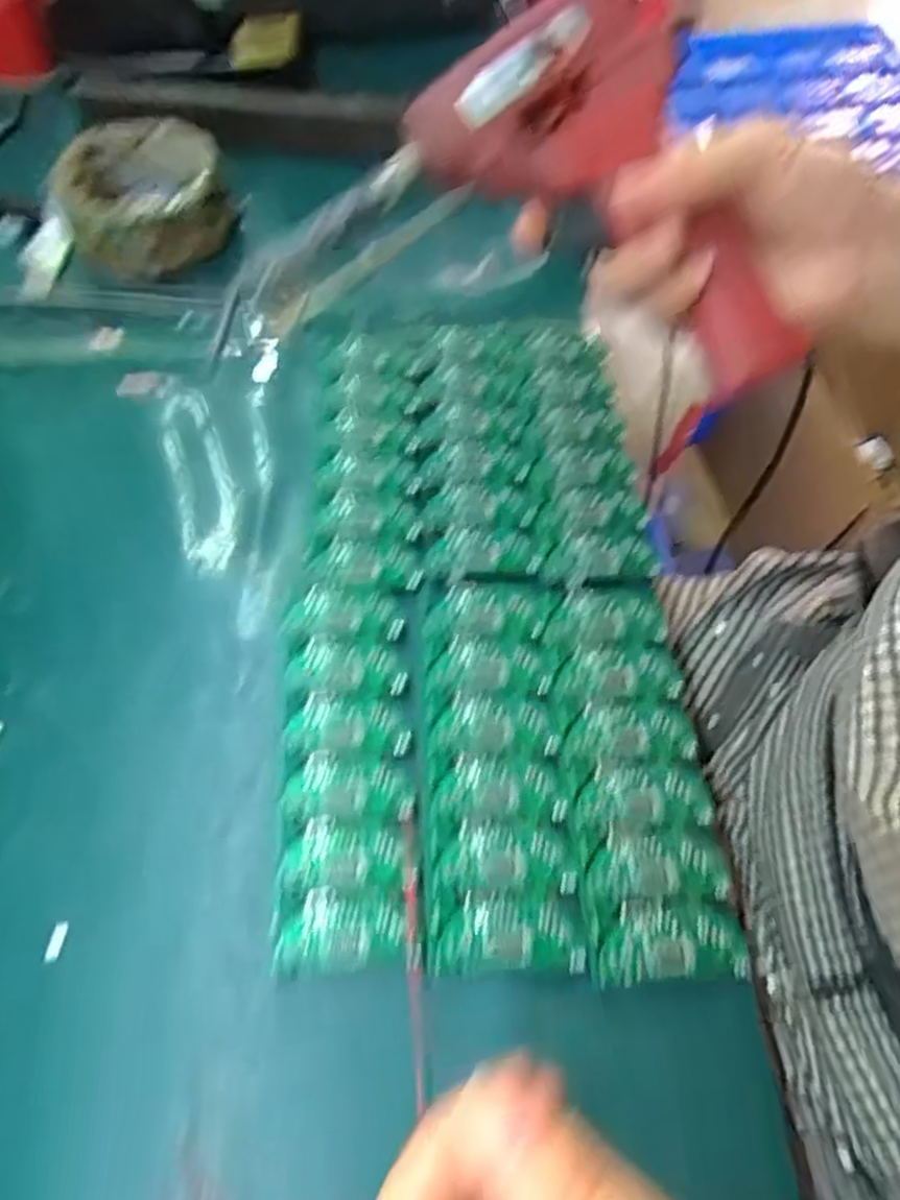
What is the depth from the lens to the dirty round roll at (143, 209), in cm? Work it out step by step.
Edge pixels: (50, 198), (232, 198)
True span across the line of sight ≈ 10.1 cm
Span in pixels = 232 - 50 = 182 px
Focal length ≈ 780 px
Depth = focal length × true span / span in pixels = 780 × 10.1 / 182 = 43.3 cm
